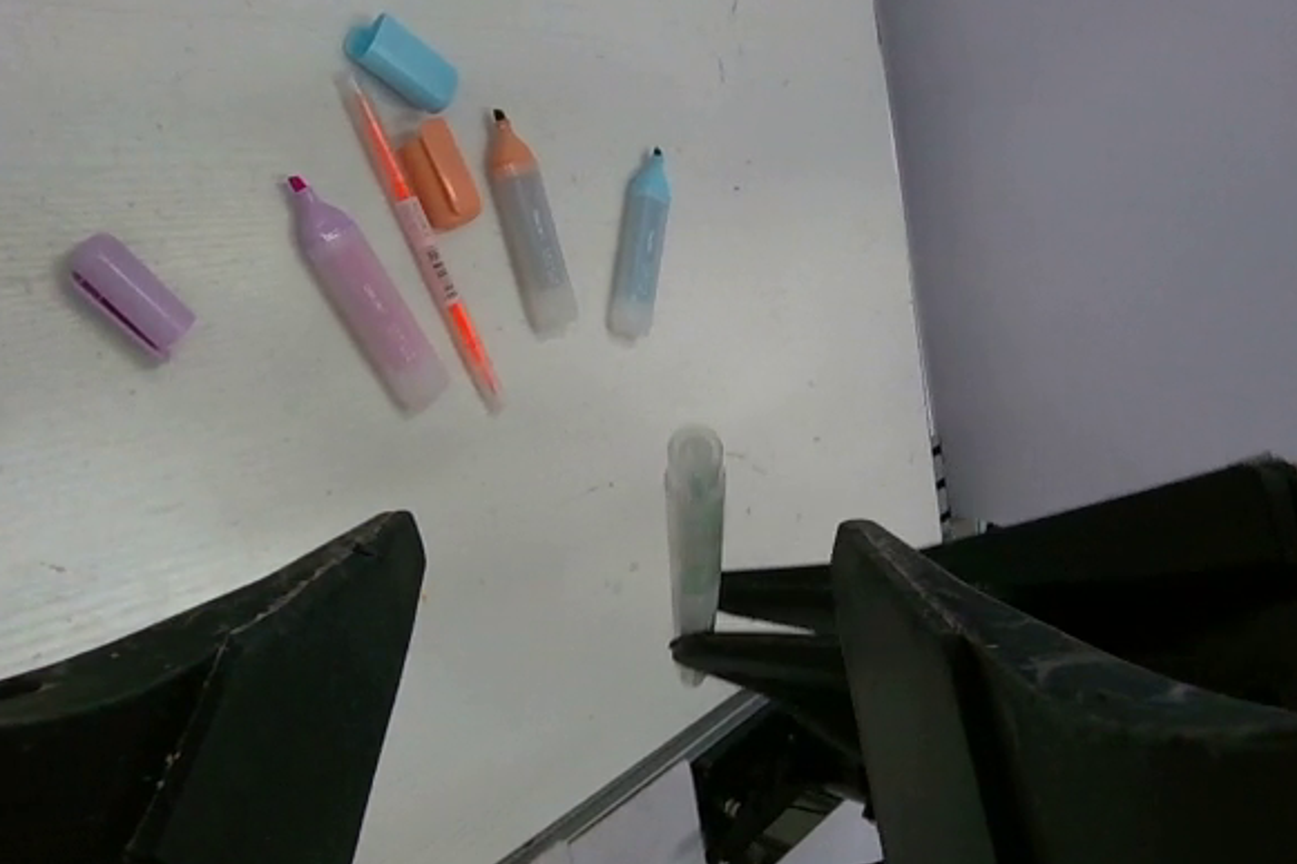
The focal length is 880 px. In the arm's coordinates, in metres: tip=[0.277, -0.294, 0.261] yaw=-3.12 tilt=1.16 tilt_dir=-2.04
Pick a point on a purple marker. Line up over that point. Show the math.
Purple marker: at (338, 251)
Going straight down, the gripper lands at: (157, 504)
Offset right in the picture ≈ 0.058 m
Offset up in the picture ≈ 0.100 m
Picture right, in the arm's axes = (cos(yaw), sin(yaw)) = (cos(-3.12), sin(-3.12)) = (-1.000, -0.022)
Picture up, in the arm's axes = (-sin(yaw), cos(yaw)) = (0.022, -1.000)
Move = offset right · picture right + offset up · picture up = 0.058 · (-1.000, -0.022) + 0.100 · (0.022, -1.000) = (-0.056, -0.101) m
Goal = tip + move = (0.277, -0.294) + (-0.056, -0.101) = (0.221, -0.395) m
Distance to move = √((-0.056)² + (-0.101)²) = 0.115 m
Lined up already (within 0.02 m)? 0.115 ≥ 0.02, so no
